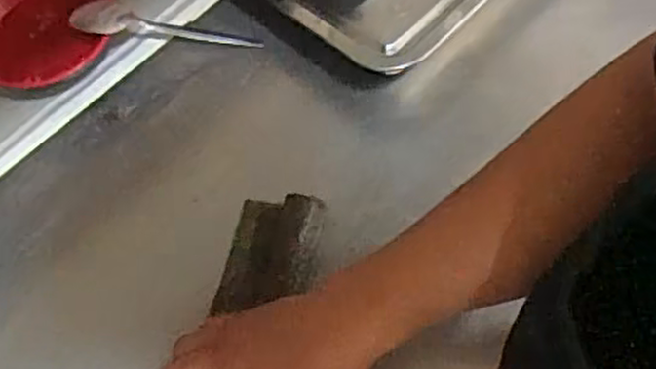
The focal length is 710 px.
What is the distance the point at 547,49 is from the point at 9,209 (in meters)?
0.495

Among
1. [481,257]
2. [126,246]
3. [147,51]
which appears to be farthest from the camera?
[147,51]

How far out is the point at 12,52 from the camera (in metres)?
0.687

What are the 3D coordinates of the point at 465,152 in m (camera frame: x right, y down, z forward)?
(0.116, -0.027, 0.607)

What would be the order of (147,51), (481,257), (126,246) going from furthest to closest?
(147,51) → (126,246) → (481,257)

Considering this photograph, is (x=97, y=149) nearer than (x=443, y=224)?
No

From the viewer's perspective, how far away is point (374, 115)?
24.65 inches

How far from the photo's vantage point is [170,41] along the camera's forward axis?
0.658 m

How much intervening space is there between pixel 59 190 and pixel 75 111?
3.23 inches

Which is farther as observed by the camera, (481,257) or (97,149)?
(97,149)

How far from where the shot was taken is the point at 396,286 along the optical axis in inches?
16.66

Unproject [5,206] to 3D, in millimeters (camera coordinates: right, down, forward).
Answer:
(-271, 19, 599)

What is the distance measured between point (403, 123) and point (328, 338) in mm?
253

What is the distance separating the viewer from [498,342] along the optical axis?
0.515 meters

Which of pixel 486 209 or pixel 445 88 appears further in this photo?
pixel 445 88

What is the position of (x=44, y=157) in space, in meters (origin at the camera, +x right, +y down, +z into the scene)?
(-0.244, -0.023, 0.615)

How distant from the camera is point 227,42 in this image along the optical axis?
0.656 metres

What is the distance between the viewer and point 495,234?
1.327ft

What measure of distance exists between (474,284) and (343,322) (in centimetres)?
8.1

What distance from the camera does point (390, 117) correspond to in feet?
2.050

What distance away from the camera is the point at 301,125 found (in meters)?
0.629

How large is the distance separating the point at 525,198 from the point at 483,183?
37 mm

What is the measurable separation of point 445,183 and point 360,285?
0.179m
